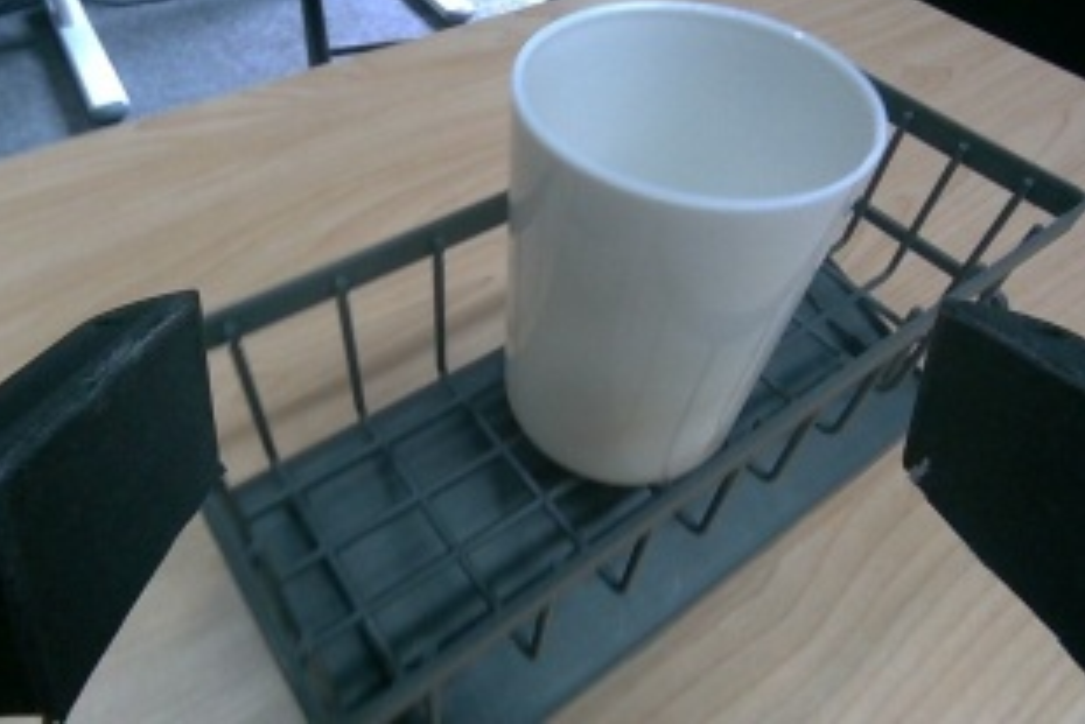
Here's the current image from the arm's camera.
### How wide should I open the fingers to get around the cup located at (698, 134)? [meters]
Probably around 0.067 meters.

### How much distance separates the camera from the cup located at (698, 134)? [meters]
It's roughly 0.187 meters from the lens.

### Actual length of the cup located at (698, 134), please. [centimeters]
Around 11.3 centimeters, longest side.

